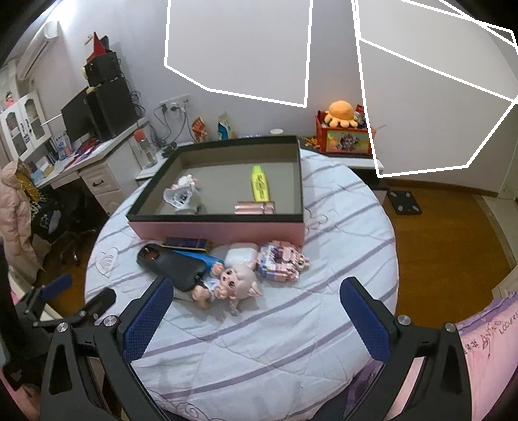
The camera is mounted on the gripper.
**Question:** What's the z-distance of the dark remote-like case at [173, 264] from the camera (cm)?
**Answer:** 22.8

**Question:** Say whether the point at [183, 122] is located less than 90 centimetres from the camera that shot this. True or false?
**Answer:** false

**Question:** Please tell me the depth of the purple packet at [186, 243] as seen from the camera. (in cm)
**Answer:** 28.1

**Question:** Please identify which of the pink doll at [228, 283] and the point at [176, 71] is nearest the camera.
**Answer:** pink doll at [228, 283]

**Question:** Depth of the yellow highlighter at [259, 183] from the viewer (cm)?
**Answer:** 34.3

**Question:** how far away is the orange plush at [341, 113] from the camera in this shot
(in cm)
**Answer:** 86.4

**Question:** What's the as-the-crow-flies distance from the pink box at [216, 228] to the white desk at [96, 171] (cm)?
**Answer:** 107.9

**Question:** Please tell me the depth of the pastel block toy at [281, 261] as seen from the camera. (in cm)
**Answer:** 23.0

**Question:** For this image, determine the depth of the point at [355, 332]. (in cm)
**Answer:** 17.1

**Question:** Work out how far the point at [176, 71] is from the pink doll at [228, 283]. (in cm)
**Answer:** 130.8

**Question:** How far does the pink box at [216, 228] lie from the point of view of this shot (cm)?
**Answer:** 26.1

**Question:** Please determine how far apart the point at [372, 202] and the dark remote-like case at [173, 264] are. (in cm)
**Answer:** 32.0

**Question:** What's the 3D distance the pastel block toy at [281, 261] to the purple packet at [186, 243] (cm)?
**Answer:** 14.3

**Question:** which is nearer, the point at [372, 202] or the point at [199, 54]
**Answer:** point at [372, 202]

